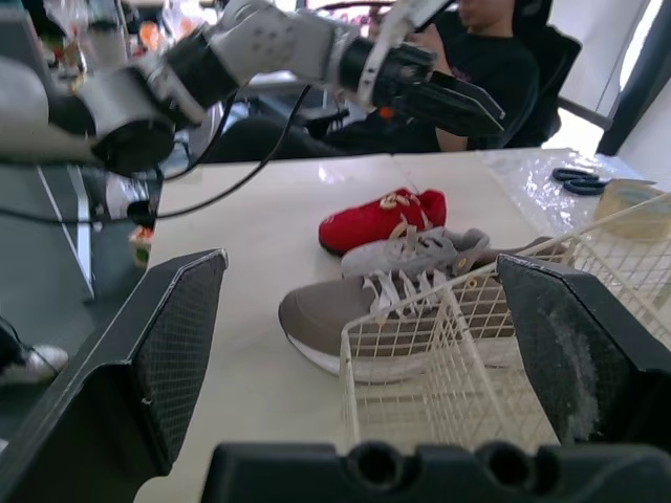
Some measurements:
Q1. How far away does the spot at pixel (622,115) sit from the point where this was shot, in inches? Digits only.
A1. 36.1

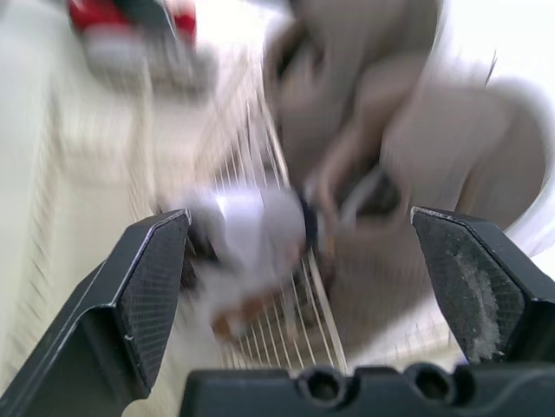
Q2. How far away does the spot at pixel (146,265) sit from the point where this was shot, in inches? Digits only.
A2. 2.8

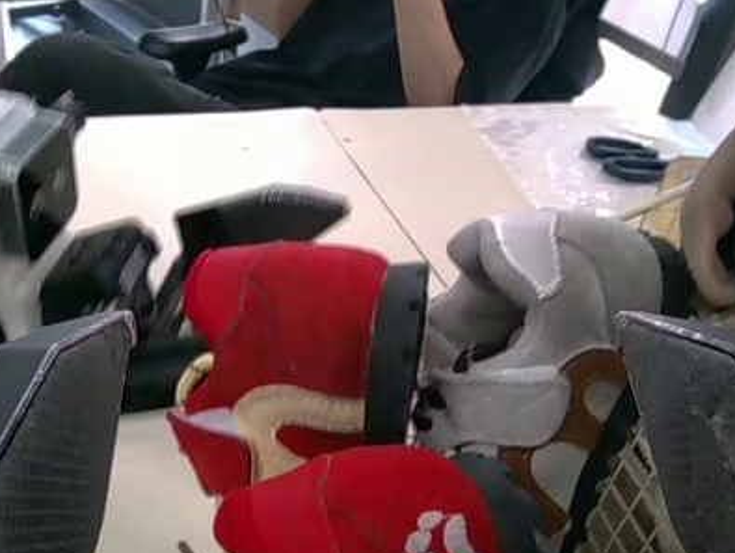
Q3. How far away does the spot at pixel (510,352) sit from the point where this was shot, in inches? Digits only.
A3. 7.5

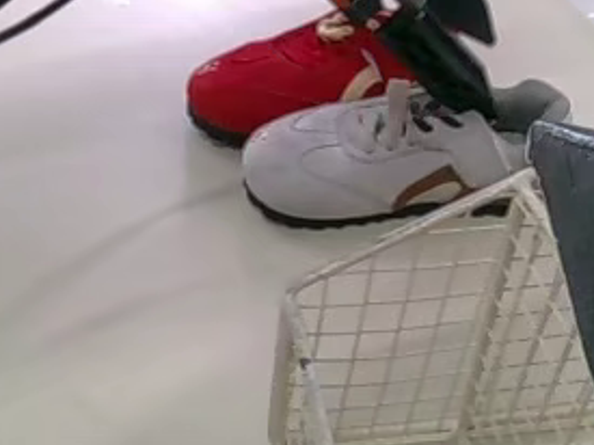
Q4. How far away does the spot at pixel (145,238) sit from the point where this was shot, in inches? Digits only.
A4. 16.1

